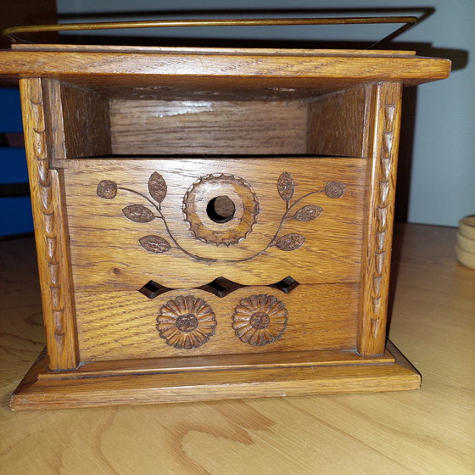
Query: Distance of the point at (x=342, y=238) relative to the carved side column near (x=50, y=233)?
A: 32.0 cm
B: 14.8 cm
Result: B
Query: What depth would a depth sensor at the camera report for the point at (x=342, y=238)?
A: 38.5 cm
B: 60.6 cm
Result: A
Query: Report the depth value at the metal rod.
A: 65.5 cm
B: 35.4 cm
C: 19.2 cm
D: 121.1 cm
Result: B
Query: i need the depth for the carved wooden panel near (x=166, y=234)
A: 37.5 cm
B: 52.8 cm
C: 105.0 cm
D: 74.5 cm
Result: A
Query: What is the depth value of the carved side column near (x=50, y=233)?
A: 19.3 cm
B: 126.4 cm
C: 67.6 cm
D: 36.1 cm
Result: D
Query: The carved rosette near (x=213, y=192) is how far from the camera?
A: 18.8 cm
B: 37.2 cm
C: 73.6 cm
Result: B
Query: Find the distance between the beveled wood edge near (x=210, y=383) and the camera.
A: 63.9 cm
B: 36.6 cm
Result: B
